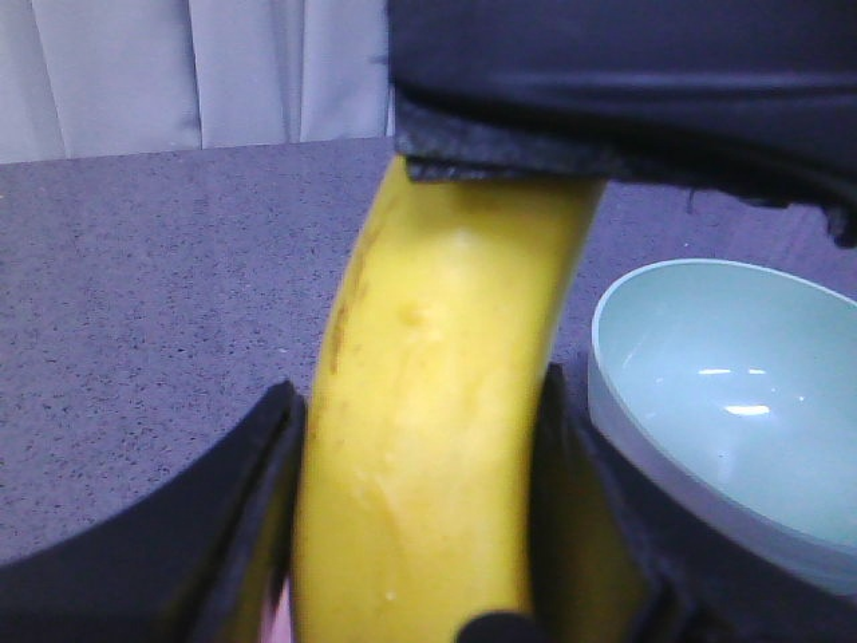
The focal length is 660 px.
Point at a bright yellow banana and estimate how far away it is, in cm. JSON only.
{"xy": [411, 516], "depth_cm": 9.2}
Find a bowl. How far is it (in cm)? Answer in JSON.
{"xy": [725, 361], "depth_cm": 42.0}
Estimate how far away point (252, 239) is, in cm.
52.8
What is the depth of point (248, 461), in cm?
8.8
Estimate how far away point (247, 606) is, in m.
0.079
